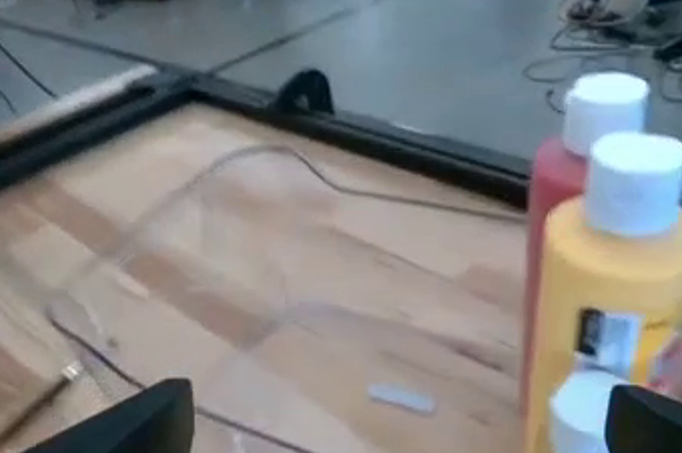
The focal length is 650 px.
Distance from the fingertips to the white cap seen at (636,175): 11.8 centimetres.
